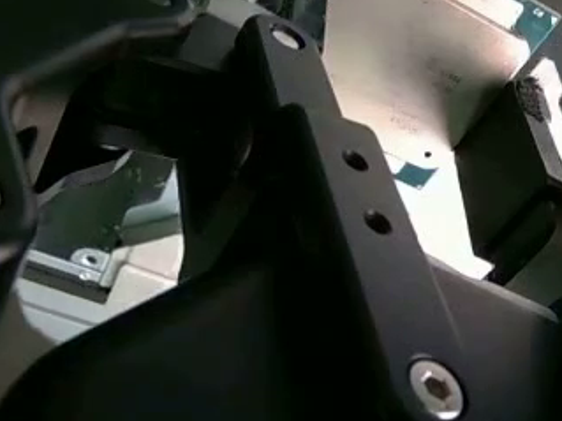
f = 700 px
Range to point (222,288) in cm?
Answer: 8
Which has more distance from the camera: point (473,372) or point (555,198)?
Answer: point (555,198)
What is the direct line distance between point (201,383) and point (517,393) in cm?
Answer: 4
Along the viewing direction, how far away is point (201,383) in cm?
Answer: 7
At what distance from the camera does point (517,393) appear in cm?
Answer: 8
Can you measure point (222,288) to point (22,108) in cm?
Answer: 3
